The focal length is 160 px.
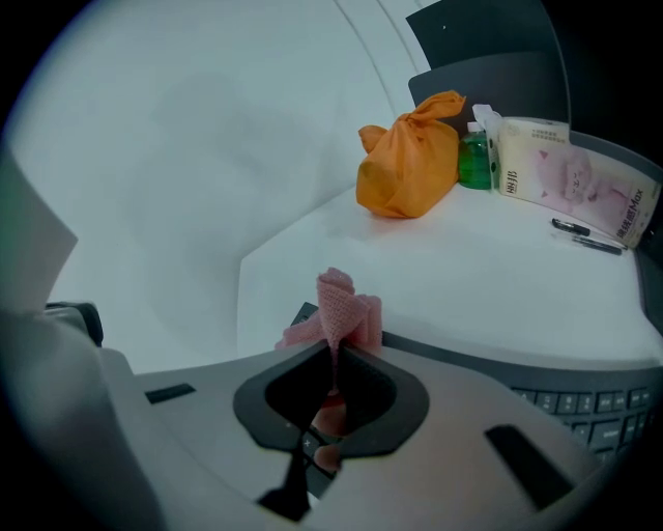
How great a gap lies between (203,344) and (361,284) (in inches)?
28.57

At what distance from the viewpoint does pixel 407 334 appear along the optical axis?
0.125m

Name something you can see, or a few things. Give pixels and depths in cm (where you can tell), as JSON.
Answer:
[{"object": "white table", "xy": [487, 280]}, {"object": "pink cloth", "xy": [348, 305], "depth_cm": 10.1}, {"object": "green bottle", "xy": [477, 162]}, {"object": "tissue pack", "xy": [574, 193]}, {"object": "keyboard", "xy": [591, 398]}, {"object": "orange bag", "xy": [410, 156], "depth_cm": 18.7}]

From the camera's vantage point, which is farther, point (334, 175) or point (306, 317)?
point (334, 175)

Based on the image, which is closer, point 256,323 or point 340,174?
point 256,323

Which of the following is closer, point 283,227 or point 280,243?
point 280,243

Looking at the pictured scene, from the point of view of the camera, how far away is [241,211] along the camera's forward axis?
42.3cm

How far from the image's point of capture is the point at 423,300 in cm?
14.1

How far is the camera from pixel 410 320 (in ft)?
0.435

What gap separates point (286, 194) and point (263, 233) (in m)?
0.147

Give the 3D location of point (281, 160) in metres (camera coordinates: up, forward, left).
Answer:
(0.317, 0.416, 0.160)

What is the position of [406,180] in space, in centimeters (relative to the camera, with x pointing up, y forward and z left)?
(11.7, 19.4, -10.3)

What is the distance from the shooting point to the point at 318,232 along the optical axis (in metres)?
0.352

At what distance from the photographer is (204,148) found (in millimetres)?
303

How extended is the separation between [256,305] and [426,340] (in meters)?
0.249

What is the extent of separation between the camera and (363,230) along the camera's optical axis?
0.279m

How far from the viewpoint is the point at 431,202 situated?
22.9cm

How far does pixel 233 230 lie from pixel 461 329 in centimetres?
55.3
